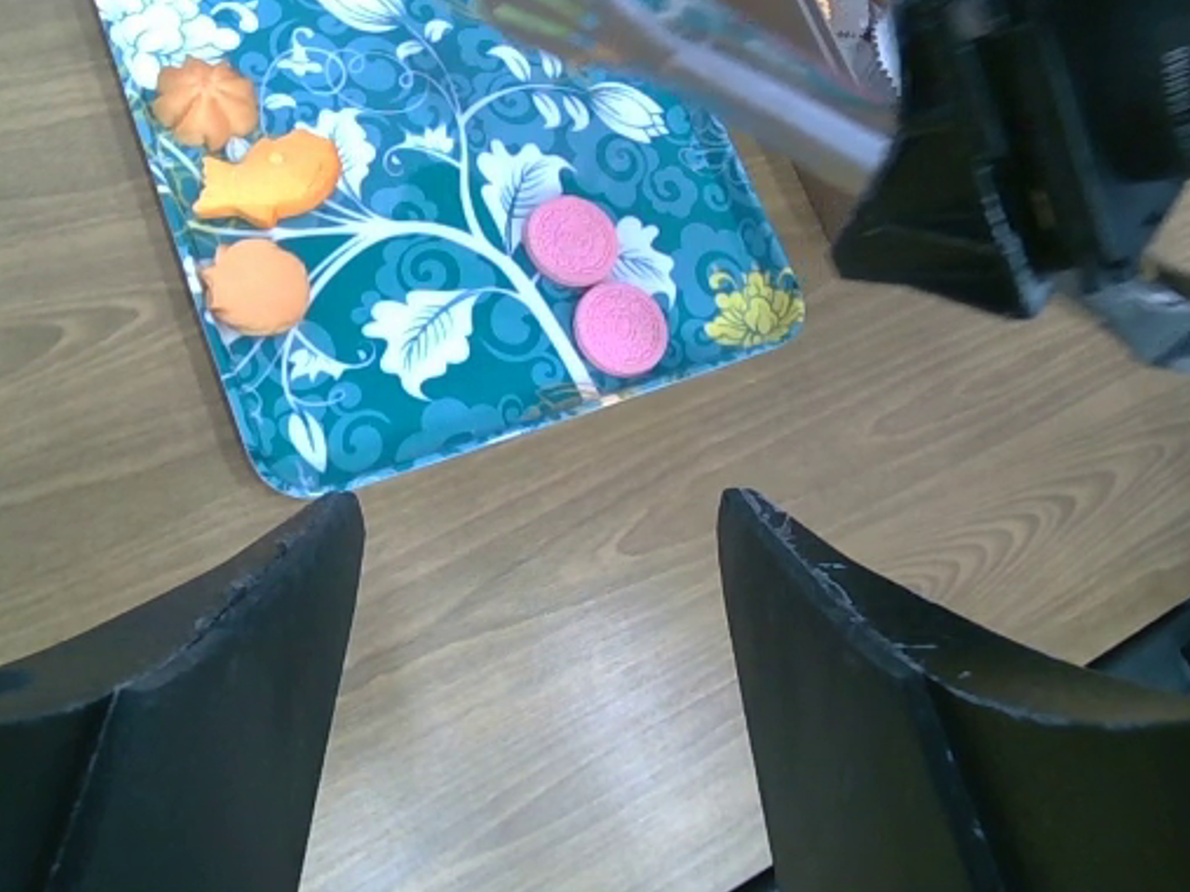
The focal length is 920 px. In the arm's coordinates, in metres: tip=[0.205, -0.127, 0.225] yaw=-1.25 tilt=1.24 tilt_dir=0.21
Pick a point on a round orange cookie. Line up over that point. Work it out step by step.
Round orange cookie: pixel (254, 280)
Where the gripper would land: (371, 634)
Gap right in the image ≈ -0.055 m
Gap up in the image ≈ 0.129 m
Image right, in the arm's axes = (cos(yaw), sin(yaw)) = (cos(-1.25), sin(-1.25)) = (0.315, -0.949)
Image up, in the arm's axes = (-sin(yaw), cos(yaw)) = (0.949, 0.315)
Move = gap right × image right + gap up × image up = -0.055 × (0.315, -0.949) + 0.129 × (0.949, 0.315) = (0.105, 0.093) m
Target = tip + move = (0.205, -0.127) + (0.105, 0.093) = (0.310, -0.034) m
Length of the move = √(0.105² + 0.093²) = 0.140 m
Lined up before the move (within 0.02 m)? 0.140 ≥ 0.02, so no
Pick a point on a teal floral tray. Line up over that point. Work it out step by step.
Teal floral tray: pixel (433, 350)
Where the gripper would land: (371, 634)
Gap right in the image ≈ 0.017 m
Gap up in the image ≈ 0.115 m
Image right, in the arm's axes = (cos(yaw), sin(yaw)) = (cos(-1.25), sin(-1.25)) = (0.315, -0.949)
Image up, in the arm's axes = (-sin(yaw), cos(yaw)) = (0.949, 0.315)
Move = gap right × image right + gap up × image up = 0.017 × (0.315, -0.949) + 0.115 × (0.949, 0.315) = (0.114, 0.020) m
Target = tip + move = (0.205, -0.127) + (0.114, 0.020) = (0.319, -0.107) m
Length of the move = √(0.114² + 0.020²) = 0.116 m
Lined up before the move (within 0.02 m)? 0.116 ≥ 0.02, so no
